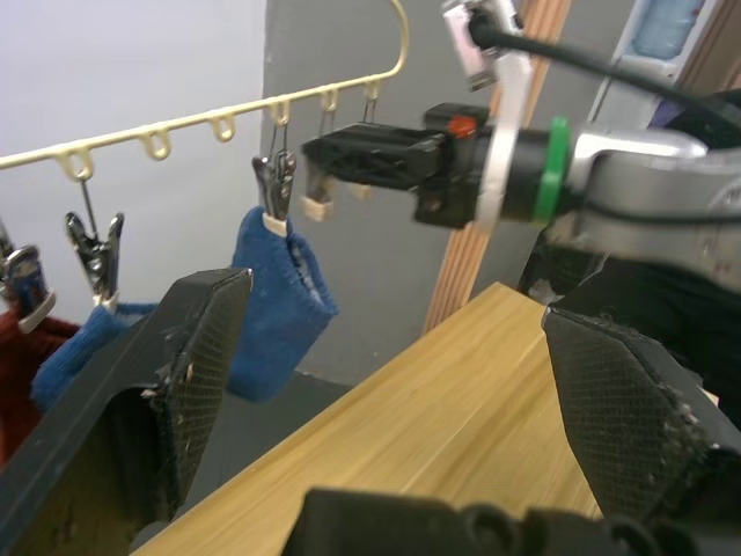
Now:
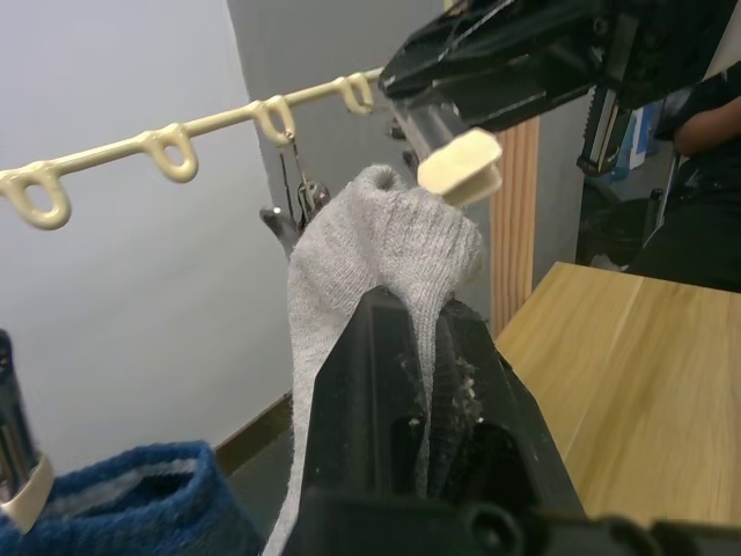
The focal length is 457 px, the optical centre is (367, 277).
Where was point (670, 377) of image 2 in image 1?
[550, 400]
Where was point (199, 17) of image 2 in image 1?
out of view
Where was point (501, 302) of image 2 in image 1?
[440, 303]
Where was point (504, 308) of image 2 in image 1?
[440, 309]
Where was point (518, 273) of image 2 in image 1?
[461, 283]
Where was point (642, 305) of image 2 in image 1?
hidden
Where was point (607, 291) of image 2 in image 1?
[528, 318]
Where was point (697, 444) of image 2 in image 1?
[549, 454]
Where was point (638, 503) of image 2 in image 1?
[491, 485]
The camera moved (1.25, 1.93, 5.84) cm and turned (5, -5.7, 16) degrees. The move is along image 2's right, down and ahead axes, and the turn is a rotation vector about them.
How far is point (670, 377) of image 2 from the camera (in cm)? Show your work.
In image 1: (550, 400)
Lens distortion: too large to triangulate
Depth by eye ≈ 36.2 cm
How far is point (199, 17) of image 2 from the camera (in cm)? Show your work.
In image 1: out of view, so can't triangulate
Depth by eye ≈ 77.7 cm
